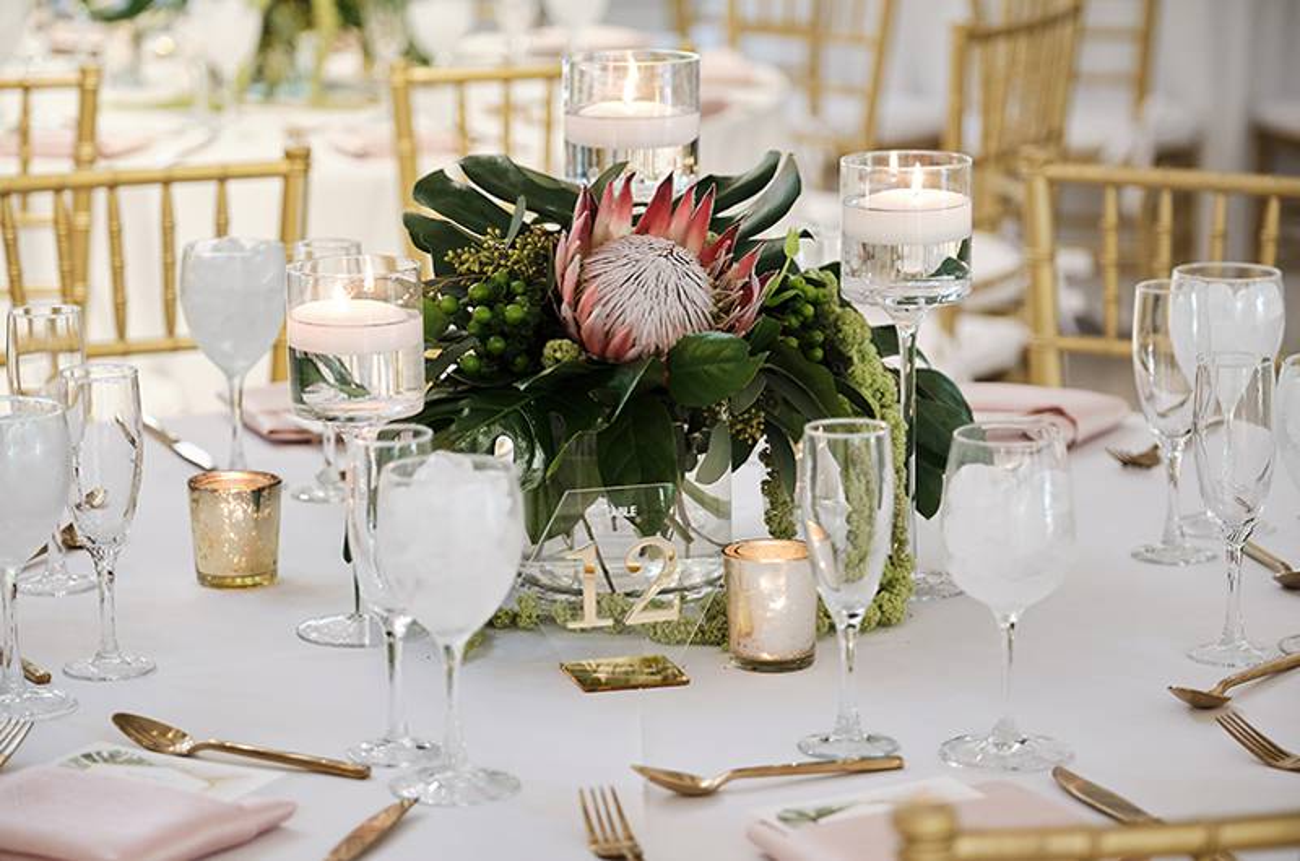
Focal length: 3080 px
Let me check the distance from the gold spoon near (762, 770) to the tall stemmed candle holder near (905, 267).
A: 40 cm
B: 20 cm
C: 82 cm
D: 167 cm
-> A
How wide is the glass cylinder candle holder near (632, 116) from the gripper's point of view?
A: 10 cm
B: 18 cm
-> A
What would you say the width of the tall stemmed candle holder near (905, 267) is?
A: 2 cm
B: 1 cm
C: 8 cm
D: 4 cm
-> C
